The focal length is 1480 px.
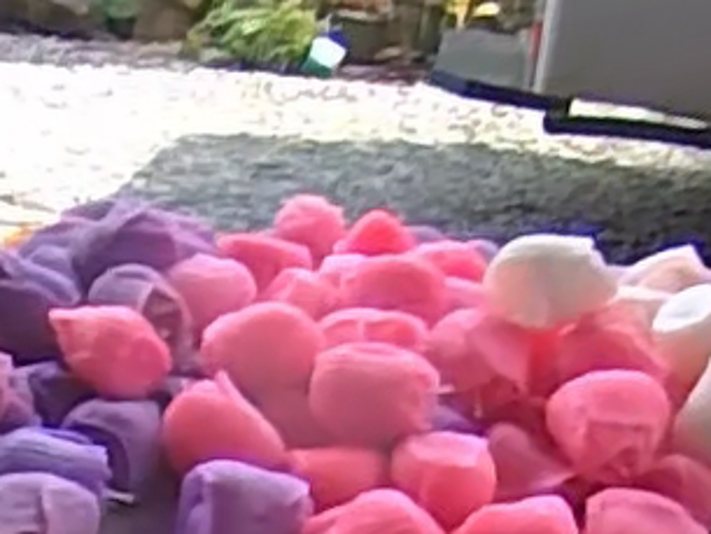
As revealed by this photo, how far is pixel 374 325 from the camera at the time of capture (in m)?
0.564

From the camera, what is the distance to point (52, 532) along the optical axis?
0.445 meters

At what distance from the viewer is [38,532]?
0.443 m

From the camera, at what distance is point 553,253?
0.586 meters

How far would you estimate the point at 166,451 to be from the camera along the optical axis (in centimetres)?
51.6

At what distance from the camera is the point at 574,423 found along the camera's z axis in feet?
1.716

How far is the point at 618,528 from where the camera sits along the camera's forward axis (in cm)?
49.4

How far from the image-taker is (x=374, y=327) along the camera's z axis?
56.2 centimetres
